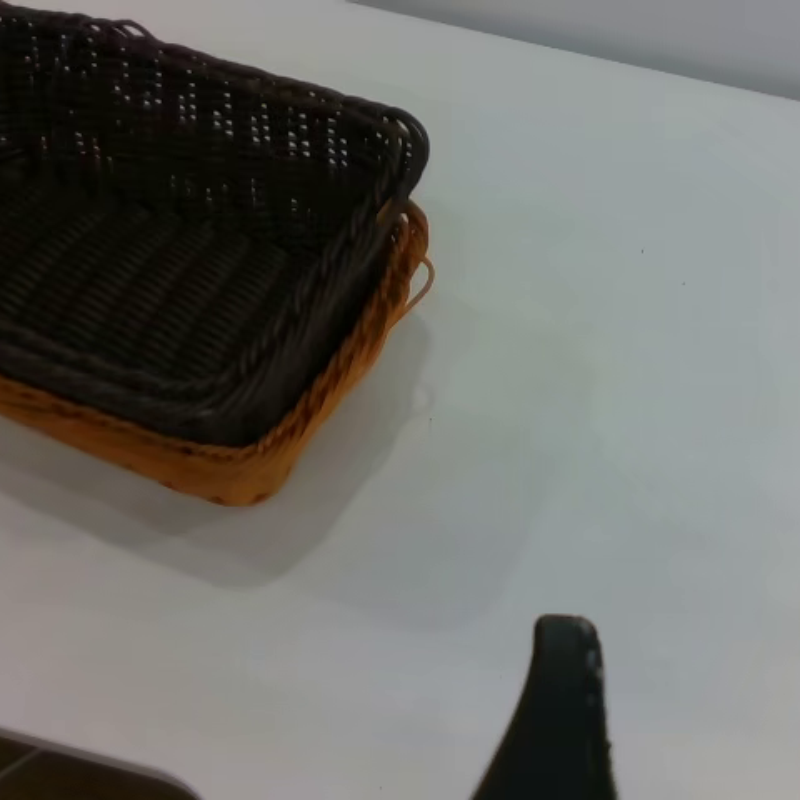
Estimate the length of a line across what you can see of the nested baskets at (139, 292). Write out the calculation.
Real size ≈ 21.4 cm
Edge pixels: (87, 453), (216, 58)
Size in pixels = √((216 - 87)² + (453 - 58)²) = 416 px
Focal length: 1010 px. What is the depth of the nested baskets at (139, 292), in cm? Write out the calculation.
Depth = focal length · real size / size in pixels = 1010 · 21.4 / 416 = 52.0 cm
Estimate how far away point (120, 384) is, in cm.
43.8
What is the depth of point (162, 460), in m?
0.461
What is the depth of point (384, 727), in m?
0.450
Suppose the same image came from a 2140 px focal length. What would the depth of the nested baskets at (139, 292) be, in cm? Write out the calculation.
Depth = focal length · real size / size in pixels = 2140 · 21.4 / 416 = 110.1 cm
